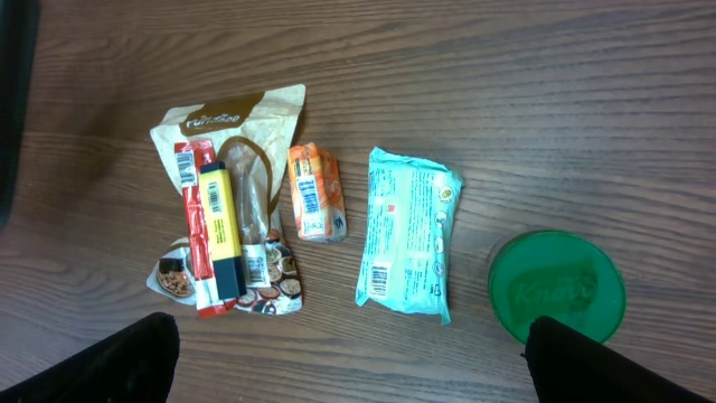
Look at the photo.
**Question:** Relative to the hand, does the orange packet near x=317, y=190 fall on the left or right? Return JSON.
**Answer:** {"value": "left"}

**Question:** What distance is the beige snack bag near x=247, y=124 from the robot's fingertips? Use cm. No need to be exact. Return JSON.
**Answer:** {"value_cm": 26}

**Question:** Along the approach vector, what's the offset from the TCP to the orange packet near x=317, y=190? Use cm. No need to be exact. Return JSON.
**Answer:** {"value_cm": 19}

